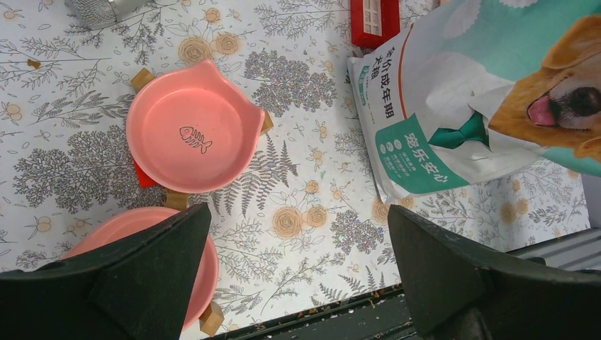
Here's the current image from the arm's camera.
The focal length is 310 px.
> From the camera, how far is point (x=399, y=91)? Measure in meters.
It's about 0.326 meters away.
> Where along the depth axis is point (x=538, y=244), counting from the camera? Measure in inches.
I'd estimate 21.8 inches.
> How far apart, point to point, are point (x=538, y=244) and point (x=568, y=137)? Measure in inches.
~17.0 inches
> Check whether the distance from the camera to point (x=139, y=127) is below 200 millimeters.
no
